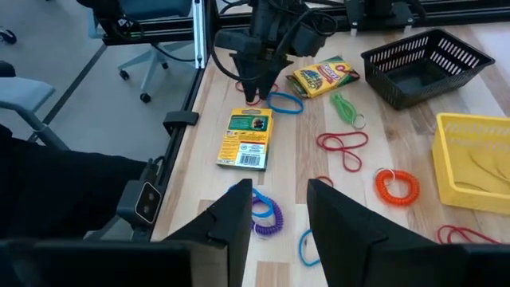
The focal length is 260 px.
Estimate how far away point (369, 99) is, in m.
0.44
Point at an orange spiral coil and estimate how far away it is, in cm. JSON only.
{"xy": [386, 174], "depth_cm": 34.5}
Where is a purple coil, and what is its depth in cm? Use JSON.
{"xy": [264, 230], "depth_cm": 31.9}
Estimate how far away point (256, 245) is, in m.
0.32
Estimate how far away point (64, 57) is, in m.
2.33
